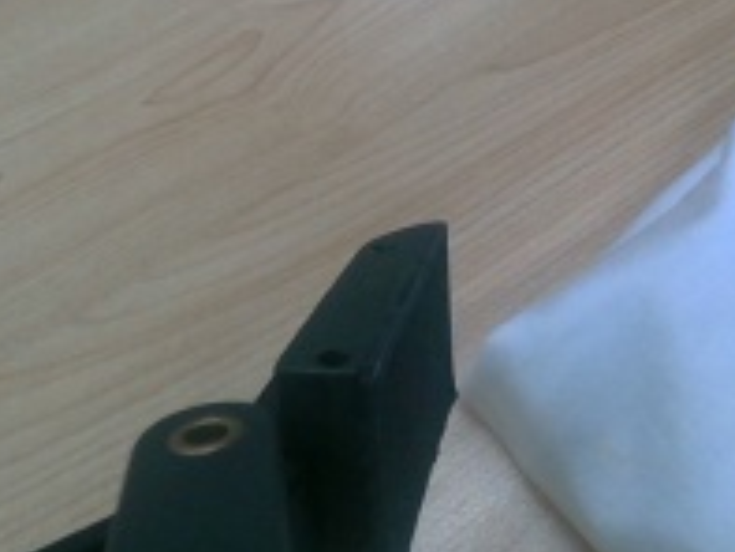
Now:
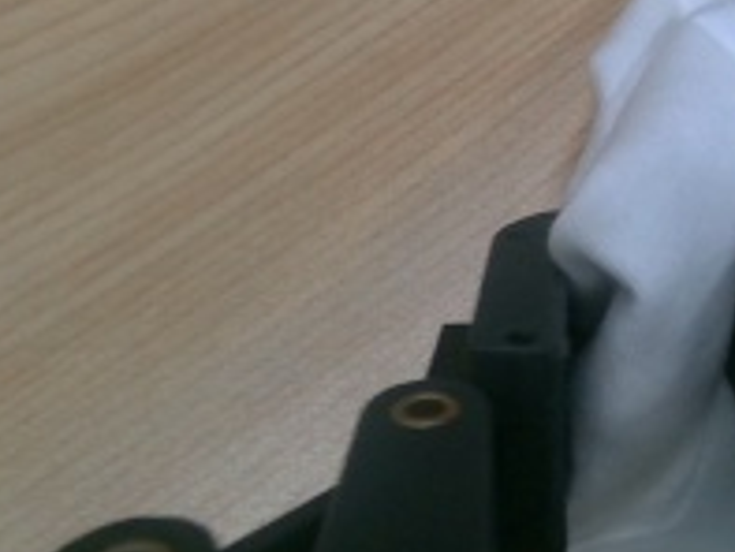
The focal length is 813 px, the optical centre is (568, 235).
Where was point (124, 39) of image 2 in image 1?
[351, 212]
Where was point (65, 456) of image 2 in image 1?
hidden
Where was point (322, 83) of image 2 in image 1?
[475, 243]
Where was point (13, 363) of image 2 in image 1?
hidden
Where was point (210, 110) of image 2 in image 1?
hidden
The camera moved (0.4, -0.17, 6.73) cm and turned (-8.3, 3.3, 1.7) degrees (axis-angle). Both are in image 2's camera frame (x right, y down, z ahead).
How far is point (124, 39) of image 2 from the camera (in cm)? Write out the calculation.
In image 1: (351, 212)
Lens distortion: small
With the camera's turn undone = (351, 212) rotated by (8.3, -3.3, -1.7) degrees = (294, 99)
Disparity in x = 294 - 124 = 170 px
Pixels from centre = 294 - 568 = -274 px
Depth = (focal length * move right - pixels from centre * move ahead) / disparity = (813 * 0.4 - (-274) * 6.73) / 170 = (325.2 - (-1844.02)) / 170 = 2169.22 / 170 = 12.8 cm
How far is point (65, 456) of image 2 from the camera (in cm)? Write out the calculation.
In image 1: hidden, so can't triangulate
Estimated depth: about 10.2 cm
